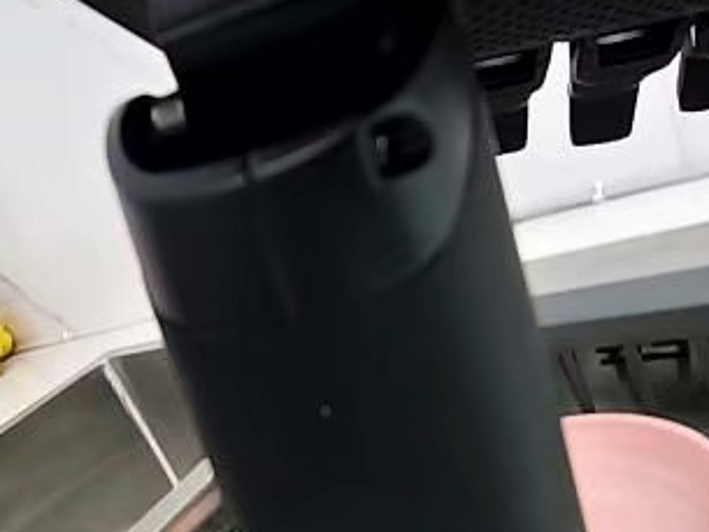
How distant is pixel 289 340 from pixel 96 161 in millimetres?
726

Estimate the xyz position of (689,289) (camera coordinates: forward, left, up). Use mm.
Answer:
(347, -158, -13)

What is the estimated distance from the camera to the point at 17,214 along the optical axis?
2.674ft

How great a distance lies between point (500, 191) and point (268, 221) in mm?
18

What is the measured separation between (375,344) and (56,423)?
2.230 ft

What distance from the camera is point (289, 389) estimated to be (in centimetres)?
5.0

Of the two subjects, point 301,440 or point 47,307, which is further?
point 47,307

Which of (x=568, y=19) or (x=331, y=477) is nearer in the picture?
(x=331, y=477)

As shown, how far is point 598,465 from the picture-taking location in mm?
307

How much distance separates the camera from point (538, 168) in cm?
45.3

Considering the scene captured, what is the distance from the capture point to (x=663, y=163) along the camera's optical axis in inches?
16.82

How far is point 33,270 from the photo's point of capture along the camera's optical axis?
2.781 feet

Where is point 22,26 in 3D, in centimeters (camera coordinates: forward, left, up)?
(68.4, 32.1, 23.0)

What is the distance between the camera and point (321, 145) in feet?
0.15

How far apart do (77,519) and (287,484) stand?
640mm

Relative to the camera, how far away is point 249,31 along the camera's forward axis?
0.156 ft

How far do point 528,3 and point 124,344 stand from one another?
70.5cm

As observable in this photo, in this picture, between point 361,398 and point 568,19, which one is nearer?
point 361,398

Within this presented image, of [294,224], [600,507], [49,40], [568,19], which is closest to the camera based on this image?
[294,224]

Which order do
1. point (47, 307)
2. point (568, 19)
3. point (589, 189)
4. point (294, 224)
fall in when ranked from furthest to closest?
point (47, 307), point (589, 189), point (568, 19), point (294, 224)

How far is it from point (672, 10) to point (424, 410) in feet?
0.16

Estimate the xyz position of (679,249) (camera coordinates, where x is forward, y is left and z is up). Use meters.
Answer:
(0.386, -0.170, 0.007)

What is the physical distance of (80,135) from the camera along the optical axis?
713mm
